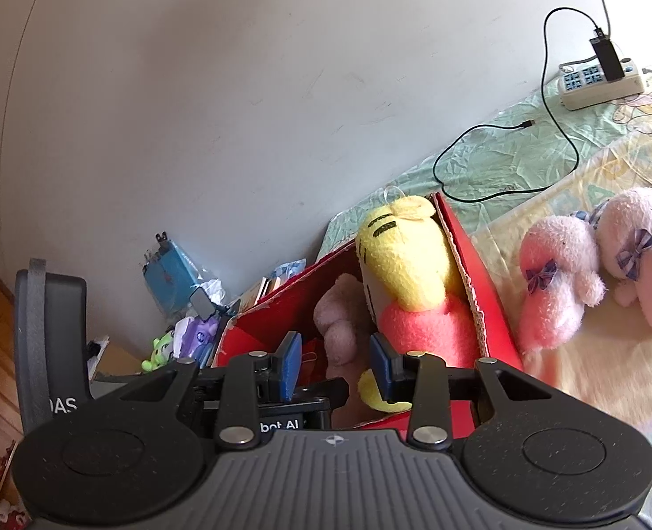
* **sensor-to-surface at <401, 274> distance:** 18.0 cm
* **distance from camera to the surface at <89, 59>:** 58.2 cm
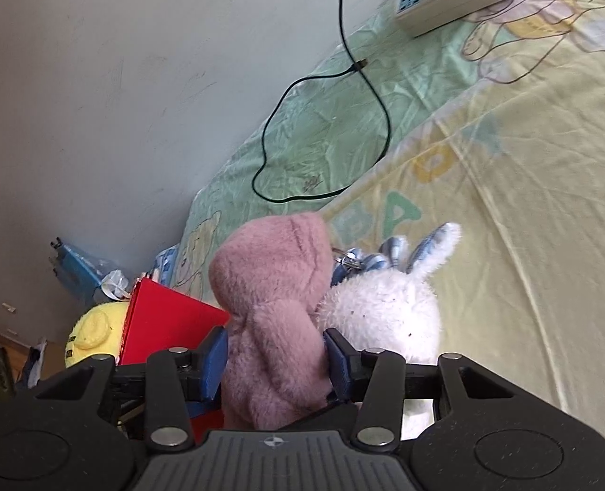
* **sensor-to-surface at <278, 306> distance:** 13.6 cm
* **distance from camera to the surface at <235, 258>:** 15.9 cm
